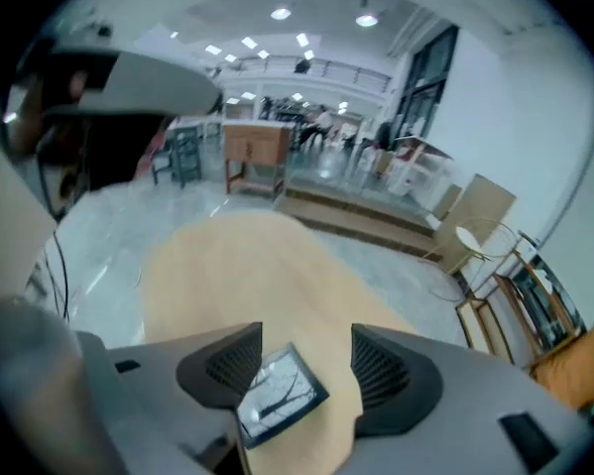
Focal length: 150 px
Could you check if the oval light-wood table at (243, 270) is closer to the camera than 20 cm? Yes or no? No
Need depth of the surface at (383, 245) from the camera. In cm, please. Roughly 131.6 cm.
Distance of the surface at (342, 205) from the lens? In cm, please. It's 153.3 cm away.
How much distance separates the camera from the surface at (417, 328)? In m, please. 0.712 m.
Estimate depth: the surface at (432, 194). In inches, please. Depth: 60.9 in.
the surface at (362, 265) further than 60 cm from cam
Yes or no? Yes
